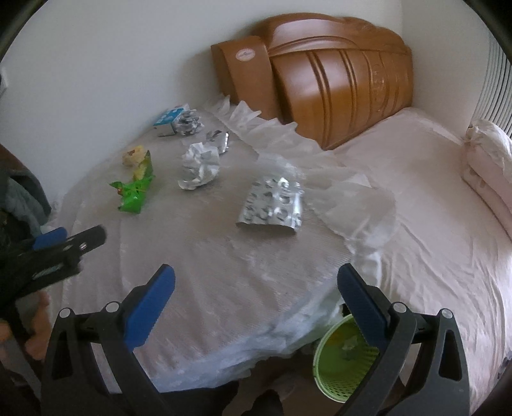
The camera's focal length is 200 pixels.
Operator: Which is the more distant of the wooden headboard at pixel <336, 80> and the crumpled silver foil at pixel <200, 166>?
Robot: The farther one is the wooden headboard.
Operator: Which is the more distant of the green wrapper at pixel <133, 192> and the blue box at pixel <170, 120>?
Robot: The farther one is the blue box.
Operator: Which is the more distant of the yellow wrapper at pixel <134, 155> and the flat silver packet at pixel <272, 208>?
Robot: The farther one is the yellow wrapper.
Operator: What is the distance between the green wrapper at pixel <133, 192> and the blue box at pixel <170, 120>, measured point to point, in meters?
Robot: Straight line: 0.249 m.
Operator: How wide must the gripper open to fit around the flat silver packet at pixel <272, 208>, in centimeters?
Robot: Something like 7.0 cm.
